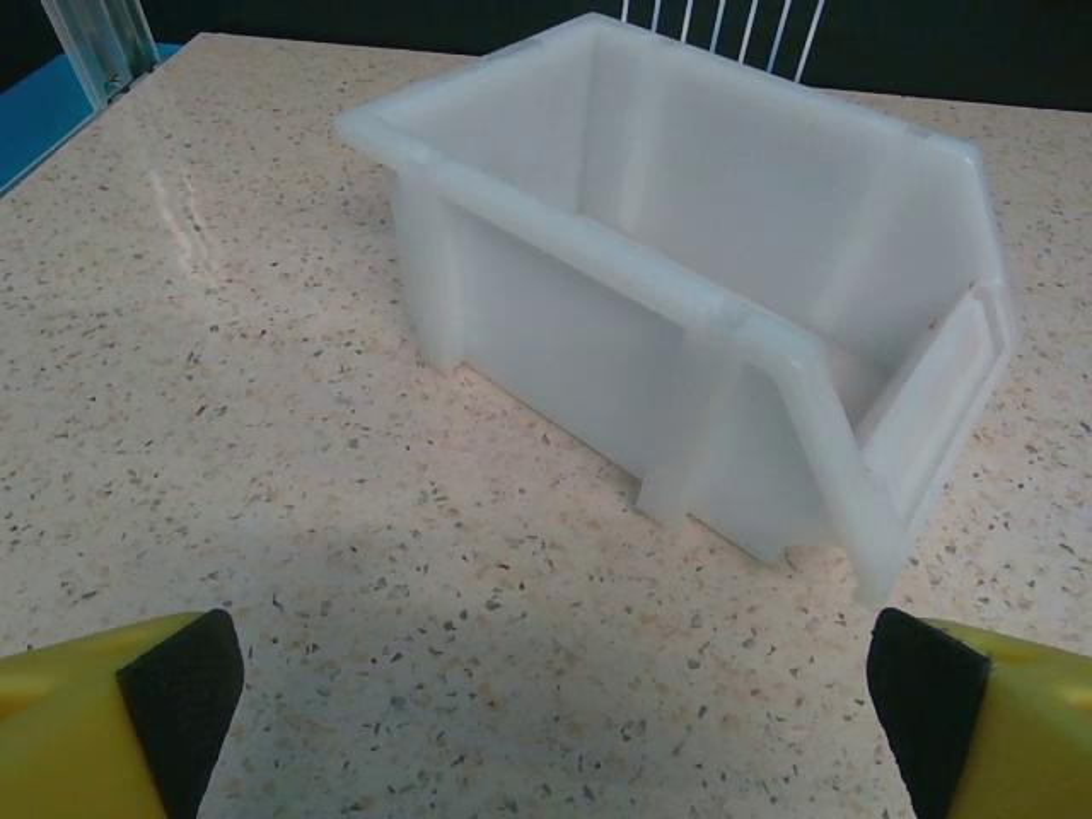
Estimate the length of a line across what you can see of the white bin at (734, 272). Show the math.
True size: about 13.2 cm
Edges: (589, 444), (742, 67)
Apparent size = sqrt((742 - 589)^2 + (444 - 67)^2) = 407 px
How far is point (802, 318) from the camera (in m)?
0.247
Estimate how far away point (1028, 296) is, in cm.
27.4
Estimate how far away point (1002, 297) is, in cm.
20.2
